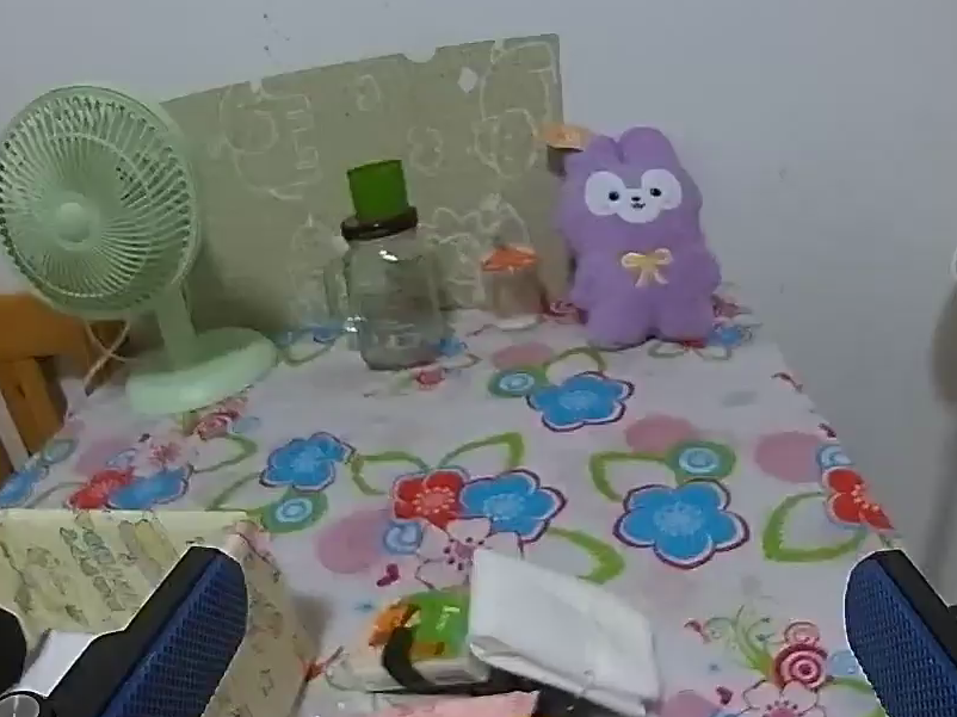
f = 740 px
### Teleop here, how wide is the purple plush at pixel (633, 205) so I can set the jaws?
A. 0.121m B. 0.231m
A

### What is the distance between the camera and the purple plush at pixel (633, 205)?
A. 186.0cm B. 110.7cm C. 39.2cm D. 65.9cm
D

